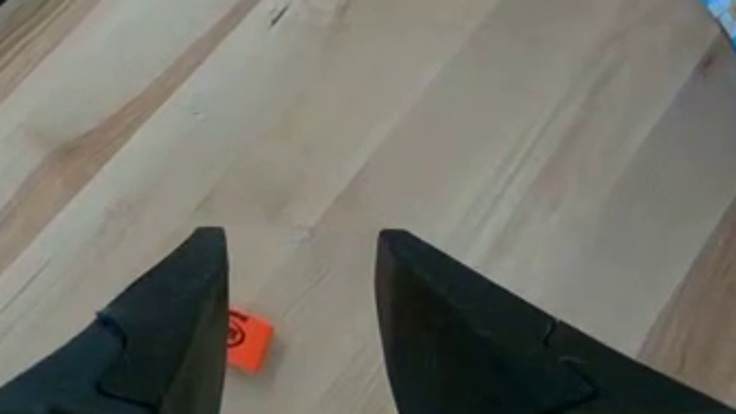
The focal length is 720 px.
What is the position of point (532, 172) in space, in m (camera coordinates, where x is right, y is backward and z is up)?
(0.073, -0.341, 0.016)

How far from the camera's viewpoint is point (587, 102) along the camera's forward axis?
13.96 inches

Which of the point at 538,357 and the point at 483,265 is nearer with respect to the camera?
the point at 538,357

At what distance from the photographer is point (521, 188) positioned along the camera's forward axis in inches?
13.31

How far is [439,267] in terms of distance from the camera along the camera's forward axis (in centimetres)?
9.4

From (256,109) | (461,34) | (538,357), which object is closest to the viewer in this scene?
(538,357)

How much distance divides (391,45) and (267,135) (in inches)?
2.99

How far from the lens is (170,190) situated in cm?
31.2

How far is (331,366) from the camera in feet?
1.00

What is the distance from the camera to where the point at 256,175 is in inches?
12.59

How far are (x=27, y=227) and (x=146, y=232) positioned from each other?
0.174 feet

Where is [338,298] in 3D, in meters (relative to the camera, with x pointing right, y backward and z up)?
(-0.014, -0.312, -0.039)

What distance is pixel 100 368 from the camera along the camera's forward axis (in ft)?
0.20

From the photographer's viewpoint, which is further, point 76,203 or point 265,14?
point 265,14

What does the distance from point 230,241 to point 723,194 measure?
224 mm

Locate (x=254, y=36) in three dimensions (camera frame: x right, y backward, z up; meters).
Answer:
(-0.055, -0.337, 0.083)

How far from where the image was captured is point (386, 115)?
33.7 centimetres

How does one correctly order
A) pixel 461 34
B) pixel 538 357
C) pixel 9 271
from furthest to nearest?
pixel 461 34
pixel 9 271
pixel 538 357

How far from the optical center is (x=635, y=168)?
1.146 feet

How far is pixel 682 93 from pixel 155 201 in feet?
0.83

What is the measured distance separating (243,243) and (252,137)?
0.162ft

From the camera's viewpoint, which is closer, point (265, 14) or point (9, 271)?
point (9, 271)

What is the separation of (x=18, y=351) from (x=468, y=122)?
22.4 centimetres
